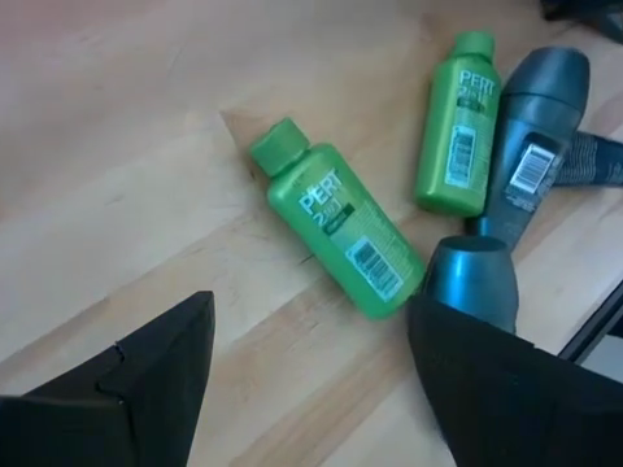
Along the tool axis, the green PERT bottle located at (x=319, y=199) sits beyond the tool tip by 77 millimeters.
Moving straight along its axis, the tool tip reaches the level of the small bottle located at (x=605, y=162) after 168 millimeters.
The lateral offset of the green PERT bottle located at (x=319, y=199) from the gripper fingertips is 9 millimeters to the right.
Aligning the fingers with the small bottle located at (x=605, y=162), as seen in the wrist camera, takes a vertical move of 10 millimeters up.
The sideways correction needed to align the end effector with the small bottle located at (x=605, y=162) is 200 millimeters to the right.
